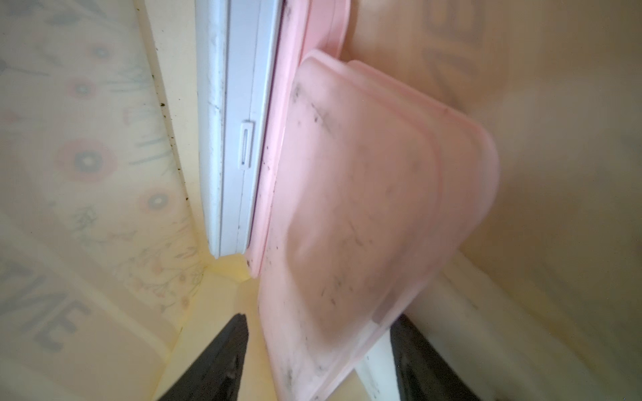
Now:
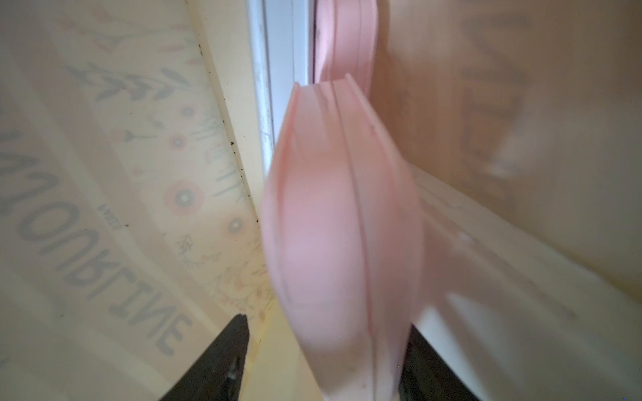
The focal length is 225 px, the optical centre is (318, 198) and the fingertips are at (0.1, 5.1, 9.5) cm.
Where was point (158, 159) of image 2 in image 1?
[50, 105]
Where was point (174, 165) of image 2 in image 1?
[74, 118]
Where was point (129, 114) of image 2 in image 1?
[4, 34]
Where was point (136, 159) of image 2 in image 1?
[11, 100]
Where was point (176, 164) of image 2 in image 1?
[78, 117]
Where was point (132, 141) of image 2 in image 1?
[6, 74]
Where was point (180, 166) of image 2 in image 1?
[84, 120]
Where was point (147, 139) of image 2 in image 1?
[32, 76]
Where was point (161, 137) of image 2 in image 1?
[55, 77]
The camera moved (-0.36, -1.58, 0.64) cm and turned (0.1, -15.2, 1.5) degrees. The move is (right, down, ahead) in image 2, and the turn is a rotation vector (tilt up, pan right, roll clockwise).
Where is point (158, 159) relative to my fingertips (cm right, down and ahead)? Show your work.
Match in image 1: (50, 105)
Lens distortion: small, but non-square pixels can throw off triangulation
Estimated depth: about 17.1 cm
Right of the camera: about -12.2 cm
Down from the camera: about -2.8 cm
From the fingertips = (right, down, depth) - fingertips = (-12.2, -2.8, 17.1) - (0.1, 5.1, 9.5) = (-12.3, -7.9, 7.6) cm
Between the fingers? no
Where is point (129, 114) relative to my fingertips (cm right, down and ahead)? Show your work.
Match in image 1: (4, 34)
Lens distortion: small, but non-square pixels can throw off triangulation
Estimated depth: about 15.2 cm
Right of the camera: about -12.9 cm
Down from the camera: about -5.3 cm
From the fingertips = (right, down, depth) - fingertips = (-12.9, -5.3, 15.2) - (0.1, 5.1, 9.5) = (-13.0, -10.4, 5.7) cm
Between the fingers? no
